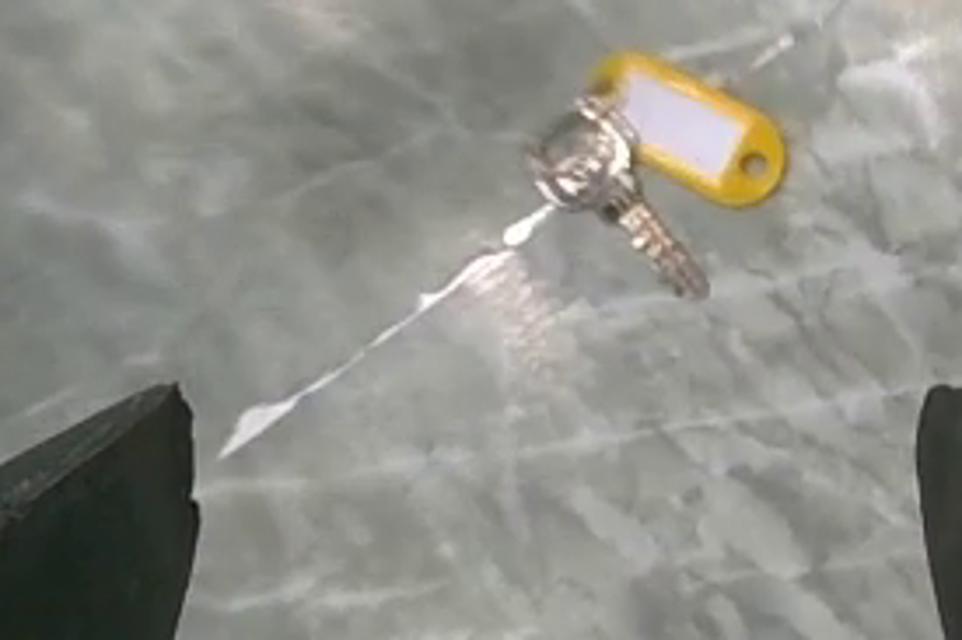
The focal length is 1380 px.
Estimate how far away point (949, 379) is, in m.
0.294
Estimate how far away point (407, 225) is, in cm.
32.8
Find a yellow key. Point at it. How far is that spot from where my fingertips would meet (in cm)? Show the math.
Where the fingertips would meet: at (550, 419), depth ≈ 14.9 cm
Yellow key: at (708, 141), depth ≈ 30.6 cm
Forward = object depth − fingertip depth = 30.6 − 14.9 = 15.7 cm
Right of the fingertips ≈ 2.9 cm
Down from the fingertips ≈ -4.2 cm
Total distance = √(forward² + right² + down²) = √(15.7² + 2.9² + (-4.2)²) = 16.5 cm
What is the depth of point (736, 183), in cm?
30.4
